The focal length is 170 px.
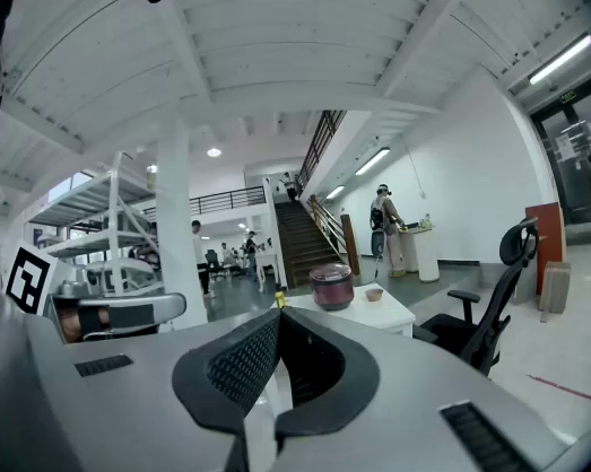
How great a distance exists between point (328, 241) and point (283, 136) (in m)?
5.927

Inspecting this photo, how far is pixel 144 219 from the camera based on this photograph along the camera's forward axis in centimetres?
113.4

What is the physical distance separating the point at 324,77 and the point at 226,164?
22.519 feet

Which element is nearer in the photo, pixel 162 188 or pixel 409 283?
pixel 162 188

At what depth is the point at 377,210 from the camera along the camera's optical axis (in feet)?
9.011

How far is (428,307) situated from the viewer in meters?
1.499

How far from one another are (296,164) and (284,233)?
5.726 meters

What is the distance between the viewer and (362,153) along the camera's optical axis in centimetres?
353.6

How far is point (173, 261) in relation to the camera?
1.194 meters

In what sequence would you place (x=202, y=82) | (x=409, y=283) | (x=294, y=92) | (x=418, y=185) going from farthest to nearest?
(x=418, y=185) > (x=409, y=283) > (x=294, y=92) > (x=202, y=82)

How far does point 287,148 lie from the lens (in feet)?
24.678

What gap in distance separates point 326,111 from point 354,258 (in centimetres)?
334.2

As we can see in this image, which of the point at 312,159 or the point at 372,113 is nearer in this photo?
the point at 372,113

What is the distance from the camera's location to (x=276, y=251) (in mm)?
3329

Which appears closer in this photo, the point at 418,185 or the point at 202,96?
the point at 202,96

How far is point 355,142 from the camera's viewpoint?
263.4cm

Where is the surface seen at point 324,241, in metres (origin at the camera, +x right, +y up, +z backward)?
(0.807, -0.142, -4.653)

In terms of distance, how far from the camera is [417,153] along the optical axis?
2.624 m

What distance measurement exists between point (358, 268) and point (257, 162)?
252.43 inches

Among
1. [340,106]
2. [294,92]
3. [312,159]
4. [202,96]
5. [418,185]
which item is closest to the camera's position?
[202,96]

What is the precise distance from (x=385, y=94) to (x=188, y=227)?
2646 mm

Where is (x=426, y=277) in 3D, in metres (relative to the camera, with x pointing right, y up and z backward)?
(1.853, -0.598, -2.091)

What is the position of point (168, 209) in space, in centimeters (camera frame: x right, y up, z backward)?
(-107.2, 21.6, -121.4)
